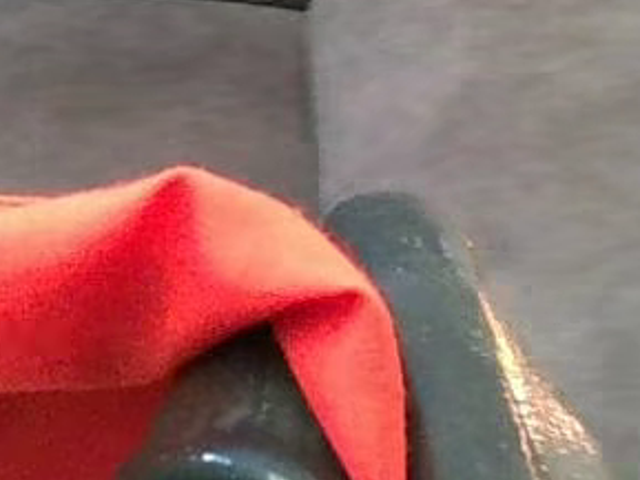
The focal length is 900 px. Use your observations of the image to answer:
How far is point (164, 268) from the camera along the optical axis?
6.3 cm

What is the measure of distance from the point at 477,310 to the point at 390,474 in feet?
0.050

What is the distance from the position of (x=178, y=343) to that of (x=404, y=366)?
16 millimetres

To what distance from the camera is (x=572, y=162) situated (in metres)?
0.429

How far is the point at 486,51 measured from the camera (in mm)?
513

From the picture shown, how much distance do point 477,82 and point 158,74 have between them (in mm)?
245

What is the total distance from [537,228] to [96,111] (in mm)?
311

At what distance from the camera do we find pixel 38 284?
61mm

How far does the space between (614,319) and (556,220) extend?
6.0 centimetres

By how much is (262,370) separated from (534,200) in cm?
36.8

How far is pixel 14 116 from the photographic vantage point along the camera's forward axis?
0.568 meters

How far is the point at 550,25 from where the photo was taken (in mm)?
516

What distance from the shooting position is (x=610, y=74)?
0.476 metres

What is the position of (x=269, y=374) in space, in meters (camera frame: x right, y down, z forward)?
(-0.004, 0.009, 0.062)

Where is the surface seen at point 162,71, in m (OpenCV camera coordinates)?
(-0.114, -0.122, 0.637)

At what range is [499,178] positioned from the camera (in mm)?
437

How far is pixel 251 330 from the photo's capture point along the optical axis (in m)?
0.064

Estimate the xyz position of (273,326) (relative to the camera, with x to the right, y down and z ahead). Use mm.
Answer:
(-3, 6, 64)
